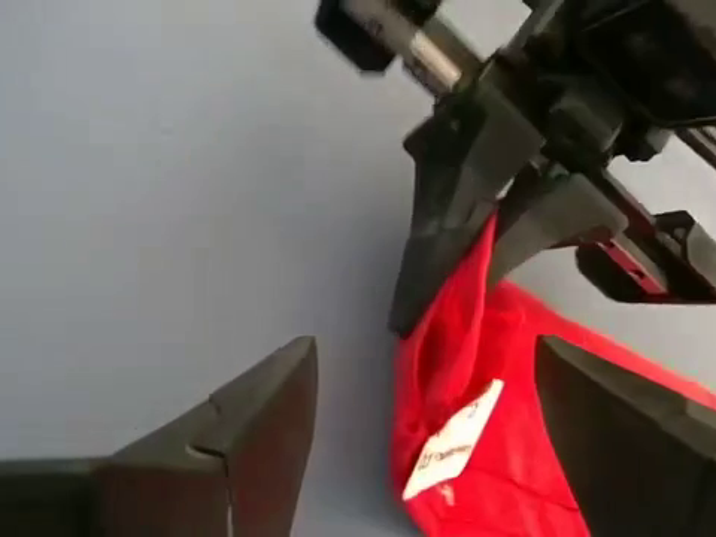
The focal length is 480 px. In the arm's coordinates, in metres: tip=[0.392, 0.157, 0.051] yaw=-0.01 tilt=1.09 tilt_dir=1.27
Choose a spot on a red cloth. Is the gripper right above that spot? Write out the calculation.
Red cloth: pixel (463, 325)
Spot straight below the gripper: (320, 430)
Gap right in the picture ≈ 0.022 m
Gap up in the picture ≈ 0.019 m
Picture right, in the arm's axes = (cos(yaw), sin(yaw)) = (cos(-0.01), sin(-0.01)) = (1.000, -0.010)
Picture up, in the arm's axes = (-sin(yaw), cos(yaw)) = (0.010, 1.000)
Move = gap right × picture right + gap up × picture up = 0.022 × (1.000, -0.010) + 0.019 × (0.010, 1.000) = (0.022, 0.019) m
Target = tip + move = (0.392, 0.157) + (0.022, 0.019) = (0.414, 0.176) m
Length of the move = √(0.022² + 0.019²) = 0.029 m
Lined up (within 0.02 m)? 0.029 ≥ 0.02, so no
